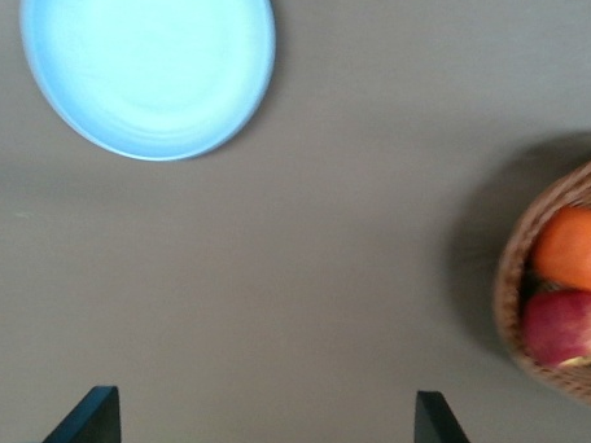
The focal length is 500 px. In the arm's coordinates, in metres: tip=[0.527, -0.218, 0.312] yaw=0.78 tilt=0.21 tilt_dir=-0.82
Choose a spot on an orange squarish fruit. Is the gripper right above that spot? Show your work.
Orange squarish fruit: pixel (582, 250)
Spot straight below the gripper: (289, 194)
Gap right in the image ≈ 0.237 m
Gap up in the image ≈ -0.033 m
Image right, in the arm's axes = (cos(yaw), sin(yaw)) = (cos(0.78), sin(0.78)) = (0.711, 0.703)
Image up, in the arm's axes = (-sin(yaw), cos(yaw)) = (-0.703, 0.711)
Move = gap right × image right + gap up × image up = 0.237 × (0.711, 0.703) + (-0.033) × (-0.703, 0.711) = (0.192, 0.143) m
Goal = tip + move = (0.527, -0.218) + (0.192, 0.143) = (0.719, -0.075) m
Distance to move = √(0.192² + 0.143²) = 0.239 m
Lined up (within 0.02 m)? 0.239 ≥ 0.02, so no
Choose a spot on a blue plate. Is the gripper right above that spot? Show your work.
Blue plate: pixel (149, 29)
Spot straight below the gripper: (289, 194)
Gap right in the image ≈ -0.111 m
Gap up in the image ≈ 0.146 m
Image right, in the arm's axes = (cos(yaw), sin(yaw)) = (cos(0.78), sin(0.78)) = (0.711, 0.703)
Image up, in the arm's axes = (-sin(yaw), cos(yaw)) = (-0.703, 0.711)
Move = gap right × image right + gap up × image up = -0.111 × (0.711, 0.703) + 0.146 × (-0.703, 0.711) = (-0.182, 0.026) m
Goal = tip + move = (0.527, -0.218) + (-0.182, 0.026) = (0.345, -0.192) m
Distance to move = √((-0.182)² + 0.026²) = 0.184 m
Lined up (within 0.02 m)? 0.184 ≥ 0.02, so no
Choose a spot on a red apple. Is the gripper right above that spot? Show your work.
Red apple: pixel (570, 327)
Spot straight below the gripper: (289, 194)
Gap right in the image ≈ 0.226 m
Gap up in the image ≈ -0.091 m
Image right, in the arm's axes = (cos(yaw), sin(yaw)) = (cos(0.78), sin(0.78)) = (0.711, 0.703)
Image up, in the arm's axes = (-sin(yaw), cos(yaw)) = (-0.703, 0.711)
Move = gap right × image right + gap up × image up = 0.226 × (0.711, 0.703) + (-0.091) × (-0.703, 0.711) = (0.225, 0.094) m
Goal = tip + move = (0.527, -0.218) + (0.225, 0.094) = (0.752, -0.124) m
Distance to move = √(0.225² + 0.094²) = 0.244 m
Lined up (within 0.02 m)? 0.244 ≥ 0.02, so no
